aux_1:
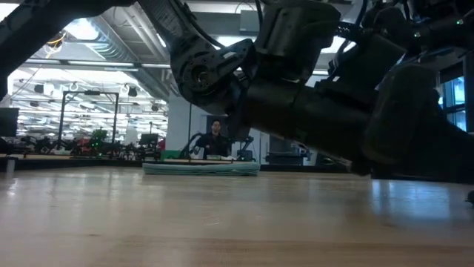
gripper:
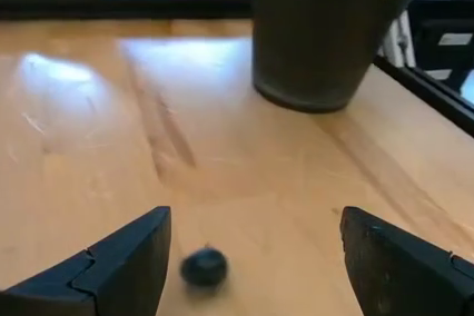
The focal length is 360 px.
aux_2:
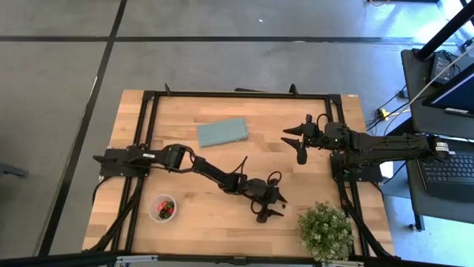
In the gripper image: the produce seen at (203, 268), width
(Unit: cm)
1.5 cm.
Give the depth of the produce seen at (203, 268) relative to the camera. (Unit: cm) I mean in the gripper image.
11.8 cm.
